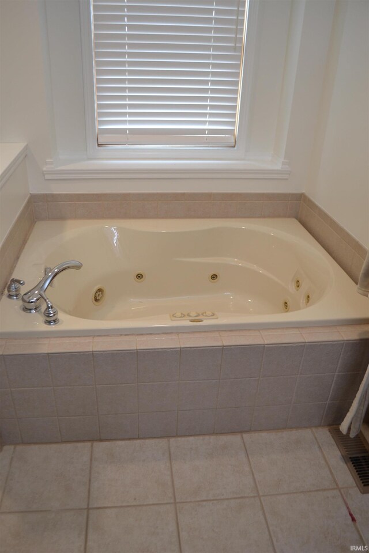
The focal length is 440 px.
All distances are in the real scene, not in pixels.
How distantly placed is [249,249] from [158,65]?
1.10 meters

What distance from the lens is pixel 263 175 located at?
246cm

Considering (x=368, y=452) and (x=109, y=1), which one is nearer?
(x=368, y=452)

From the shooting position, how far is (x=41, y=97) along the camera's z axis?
6.97ft

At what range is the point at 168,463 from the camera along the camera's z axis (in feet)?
5.64

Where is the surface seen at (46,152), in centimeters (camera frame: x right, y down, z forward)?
(-71, -64, 226)

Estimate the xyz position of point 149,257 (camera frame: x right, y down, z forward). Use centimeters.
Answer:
(-20, -11, 243)

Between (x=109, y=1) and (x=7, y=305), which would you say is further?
(x=109, y=1)

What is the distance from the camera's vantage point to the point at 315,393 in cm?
180

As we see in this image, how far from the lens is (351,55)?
2016 mm

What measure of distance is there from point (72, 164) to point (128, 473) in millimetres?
1576

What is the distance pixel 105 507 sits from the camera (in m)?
1.55

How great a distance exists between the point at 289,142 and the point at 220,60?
0.57 meters

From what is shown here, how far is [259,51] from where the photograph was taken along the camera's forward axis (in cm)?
233

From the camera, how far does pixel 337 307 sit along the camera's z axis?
5.85ft

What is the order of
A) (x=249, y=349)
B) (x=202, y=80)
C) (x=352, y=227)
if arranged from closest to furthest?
(x=249, y=349) → (x=352, y=227) → (x=202, y=80)

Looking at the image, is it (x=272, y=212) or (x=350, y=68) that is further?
(x=272, y=212)

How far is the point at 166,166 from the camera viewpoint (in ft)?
7.86

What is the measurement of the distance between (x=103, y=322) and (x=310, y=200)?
4.68 feet

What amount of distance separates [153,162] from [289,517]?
6.00 ft

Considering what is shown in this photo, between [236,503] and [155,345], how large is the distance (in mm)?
641

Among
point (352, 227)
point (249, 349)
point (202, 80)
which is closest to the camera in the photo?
point (249, 349)

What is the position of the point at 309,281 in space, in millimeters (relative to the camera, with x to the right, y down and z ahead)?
(624, 27, 2176)
